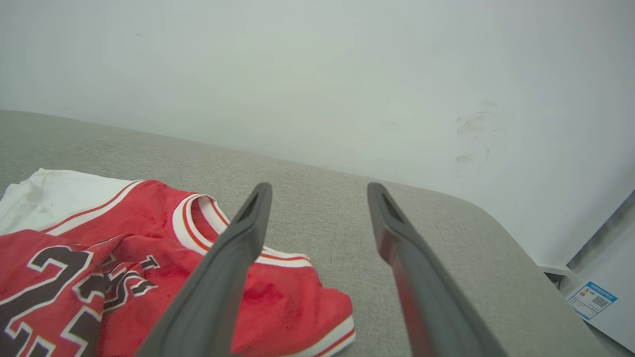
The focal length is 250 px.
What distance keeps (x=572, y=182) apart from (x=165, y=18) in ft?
3.771

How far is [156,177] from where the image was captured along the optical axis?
32.7 cm

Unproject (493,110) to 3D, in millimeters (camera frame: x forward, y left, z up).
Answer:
(582, -438, 163)

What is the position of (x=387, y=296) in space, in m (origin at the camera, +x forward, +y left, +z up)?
(0.238, -0.071, -0.120)

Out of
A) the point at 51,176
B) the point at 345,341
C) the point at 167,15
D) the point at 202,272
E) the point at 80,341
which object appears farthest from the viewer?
the point at 167,15

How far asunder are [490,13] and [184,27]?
675 millimetres

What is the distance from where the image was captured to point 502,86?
555 millimetres

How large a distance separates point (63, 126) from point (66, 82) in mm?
331

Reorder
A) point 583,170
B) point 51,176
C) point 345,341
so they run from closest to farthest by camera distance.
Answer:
point 345,341 < point 51,176 < point 583,170

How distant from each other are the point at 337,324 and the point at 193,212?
0.618 feet

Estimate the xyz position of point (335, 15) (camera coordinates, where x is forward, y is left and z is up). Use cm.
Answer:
(51.3, -4.2, 34.8)

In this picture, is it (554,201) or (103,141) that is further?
(554,201)

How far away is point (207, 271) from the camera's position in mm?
69

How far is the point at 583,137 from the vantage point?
593 millimetres

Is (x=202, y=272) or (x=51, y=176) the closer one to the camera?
(x=202, y=272)

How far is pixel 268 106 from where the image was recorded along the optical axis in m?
0.612

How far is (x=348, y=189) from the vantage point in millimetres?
410

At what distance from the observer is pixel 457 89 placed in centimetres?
56.6

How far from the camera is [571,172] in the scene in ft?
2.099

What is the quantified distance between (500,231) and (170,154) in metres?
0.582

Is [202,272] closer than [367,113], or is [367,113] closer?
[202,272]

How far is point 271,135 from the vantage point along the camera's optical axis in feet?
2.116

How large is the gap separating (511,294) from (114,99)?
0.922 meters
